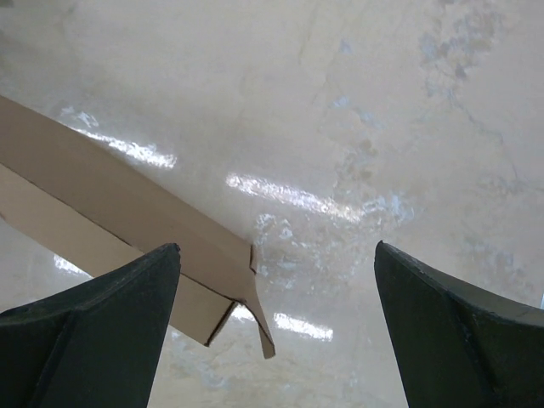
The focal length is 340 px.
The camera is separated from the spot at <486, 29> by 43.2 cm.
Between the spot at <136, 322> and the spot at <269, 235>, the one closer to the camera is the spot at <136, 322>.
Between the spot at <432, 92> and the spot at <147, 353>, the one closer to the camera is the spot at <147, 353>.
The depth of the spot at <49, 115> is 39.1 cm.
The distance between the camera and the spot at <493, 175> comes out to 43.0 cm.
